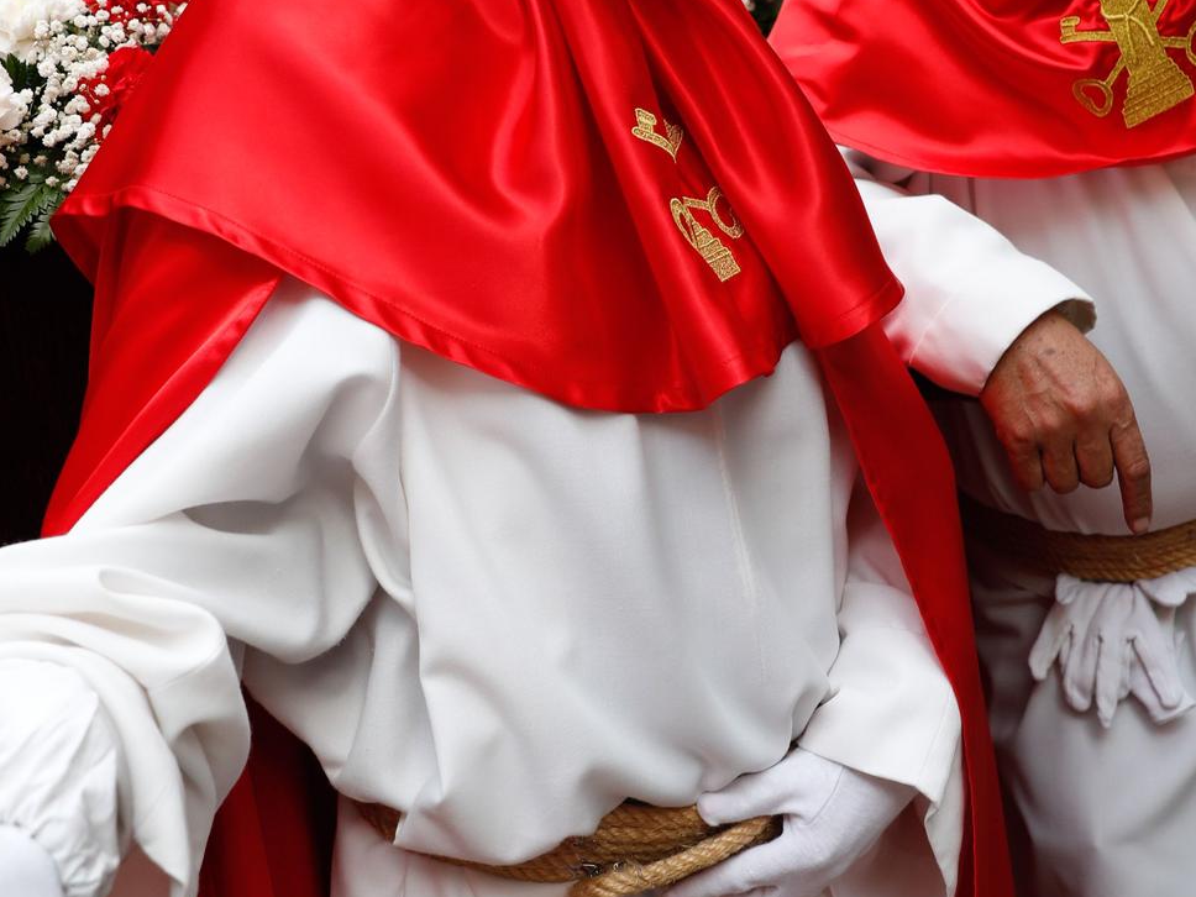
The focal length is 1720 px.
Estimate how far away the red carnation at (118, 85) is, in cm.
180.4
